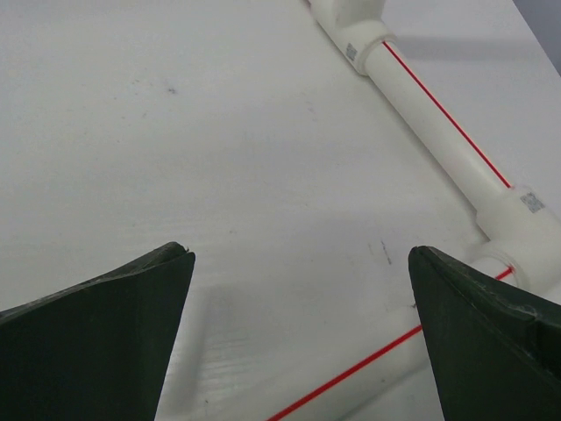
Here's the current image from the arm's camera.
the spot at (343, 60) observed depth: 0.264 m
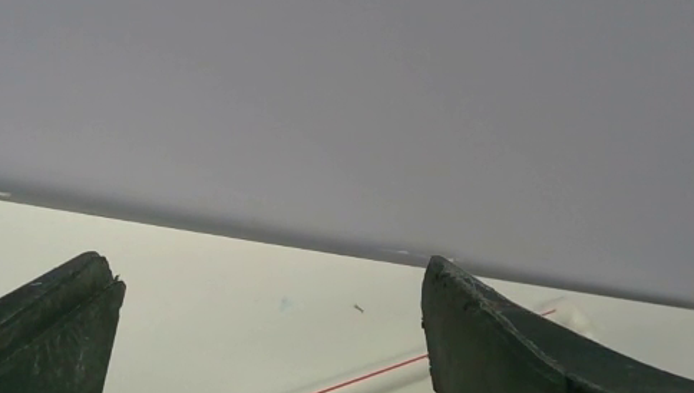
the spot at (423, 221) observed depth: 0.702 m
